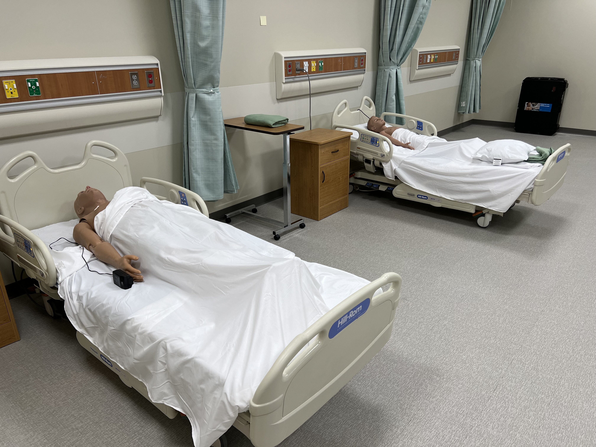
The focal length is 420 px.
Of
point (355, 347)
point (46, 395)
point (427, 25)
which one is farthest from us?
point (427, 25)

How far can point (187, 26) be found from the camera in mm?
2924

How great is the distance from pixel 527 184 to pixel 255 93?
2420mm

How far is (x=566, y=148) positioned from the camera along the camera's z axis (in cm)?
363

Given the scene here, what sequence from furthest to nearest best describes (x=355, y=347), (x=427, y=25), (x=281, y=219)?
1. (x=427, y=25)
2. (x=281, y=219)
3. (x=355, y=347)

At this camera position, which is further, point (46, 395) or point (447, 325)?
point (447, 325)

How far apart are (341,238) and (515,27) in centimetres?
591

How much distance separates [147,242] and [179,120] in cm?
154

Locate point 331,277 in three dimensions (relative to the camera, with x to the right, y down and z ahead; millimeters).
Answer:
(161, 255, 2002)

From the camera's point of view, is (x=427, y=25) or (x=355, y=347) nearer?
(x=355, y=347)

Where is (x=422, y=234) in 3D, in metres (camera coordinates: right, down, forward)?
(1.08, 0.09, 3.67)

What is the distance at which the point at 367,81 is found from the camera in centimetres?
507

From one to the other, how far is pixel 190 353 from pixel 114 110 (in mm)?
1967

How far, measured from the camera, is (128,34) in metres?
2.87

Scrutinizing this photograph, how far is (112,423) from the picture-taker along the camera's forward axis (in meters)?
1.82

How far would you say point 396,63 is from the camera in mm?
5008

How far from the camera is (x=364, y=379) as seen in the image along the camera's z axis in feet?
6.80

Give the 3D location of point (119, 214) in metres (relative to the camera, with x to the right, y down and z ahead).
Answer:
(-0.97, -0.05, 2.30)

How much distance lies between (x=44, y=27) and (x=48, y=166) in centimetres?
82

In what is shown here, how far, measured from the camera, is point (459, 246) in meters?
3.45

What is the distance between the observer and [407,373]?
6.92 ft

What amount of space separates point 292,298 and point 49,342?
1.56 metres

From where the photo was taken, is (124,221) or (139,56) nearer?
(124,221)
